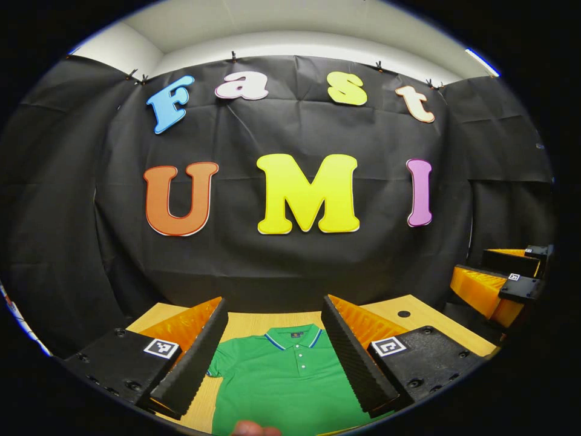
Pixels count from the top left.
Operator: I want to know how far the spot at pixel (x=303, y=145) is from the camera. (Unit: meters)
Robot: 0.625
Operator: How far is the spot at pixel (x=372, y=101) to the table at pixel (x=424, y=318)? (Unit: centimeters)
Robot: 99.8
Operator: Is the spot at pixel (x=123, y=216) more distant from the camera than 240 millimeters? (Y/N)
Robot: Y
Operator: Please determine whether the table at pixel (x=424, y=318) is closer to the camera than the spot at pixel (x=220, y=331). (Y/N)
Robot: N
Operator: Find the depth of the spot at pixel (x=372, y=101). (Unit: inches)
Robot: 25.8
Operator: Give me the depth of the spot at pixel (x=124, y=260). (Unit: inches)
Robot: 21.2
